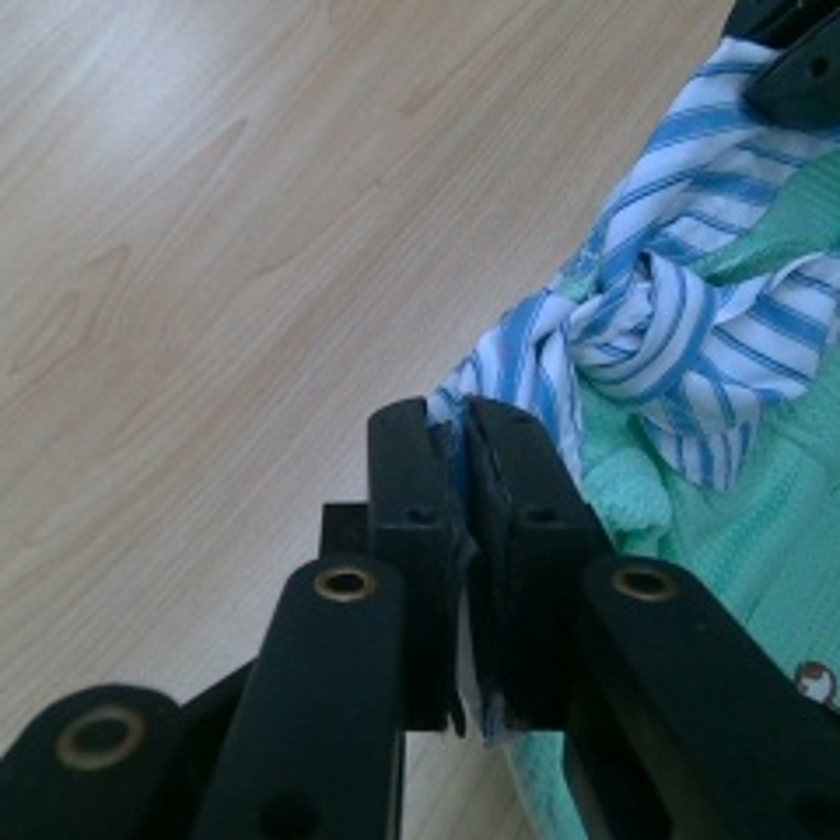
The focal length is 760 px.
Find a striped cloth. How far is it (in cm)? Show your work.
Position in the image: (694, 351)
Edge pixels: (603, 213), (806, 380)
Size in pixels = sqrt((806 - 603)**2 + (380 - 213)**2) = 263 px
Physical size ~ 4.2 cm
Distance from the camera = focal length * physical size / size in pixels = 760 * 4.2 / 263 = 12.1 cm
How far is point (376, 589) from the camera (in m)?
0.071
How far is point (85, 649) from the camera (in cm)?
21.8
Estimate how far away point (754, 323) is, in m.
0.121
